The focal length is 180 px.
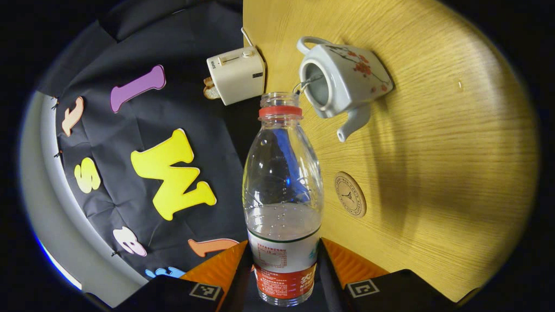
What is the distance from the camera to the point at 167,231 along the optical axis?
23.12 inches

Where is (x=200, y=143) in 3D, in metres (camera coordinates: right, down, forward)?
(-0.272, -0.053, 0.574)

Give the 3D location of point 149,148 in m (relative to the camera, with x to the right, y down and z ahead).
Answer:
(-0.498, -0.047, 0.548)

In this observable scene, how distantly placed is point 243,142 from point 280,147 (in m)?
0.504

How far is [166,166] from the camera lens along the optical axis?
55.8 cm

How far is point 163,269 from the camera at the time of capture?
1.956ft

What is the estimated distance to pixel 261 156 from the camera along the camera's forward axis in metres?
0.106

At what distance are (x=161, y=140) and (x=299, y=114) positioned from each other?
2.073ft

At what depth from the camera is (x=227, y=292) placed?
61mm

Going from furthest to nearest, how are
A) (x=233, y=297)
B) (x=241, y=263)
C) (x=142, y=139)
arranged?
(x=142, y=139) > (x=241, y=263) > (x=233, y=297)

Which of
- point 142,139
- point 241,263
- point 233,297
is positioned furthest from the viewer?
point 142,139

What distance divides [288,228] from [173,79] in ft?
2.482

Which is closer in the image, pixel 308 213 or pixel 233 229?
pixel 308 213

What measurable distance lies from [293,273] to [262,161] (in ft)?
0.307

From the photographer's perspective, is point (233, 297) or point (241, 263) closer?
point (233, 297)

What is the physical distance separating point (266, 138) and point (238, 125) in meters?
0.515

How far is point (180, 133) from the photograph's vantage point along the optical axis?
1.839 feet

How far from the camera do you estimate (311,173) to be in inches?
4.18

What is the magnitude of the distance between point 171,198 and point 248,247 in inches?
23.59

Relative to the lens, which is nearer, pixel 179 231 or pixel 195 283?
pixel 195 283

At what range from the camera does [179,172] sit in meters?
0.566

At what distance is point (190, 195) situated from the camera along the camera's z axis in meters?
0.575

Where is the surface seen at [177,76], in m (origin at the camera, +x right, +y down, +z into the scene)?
(-0.411, -0.379, 0.563)
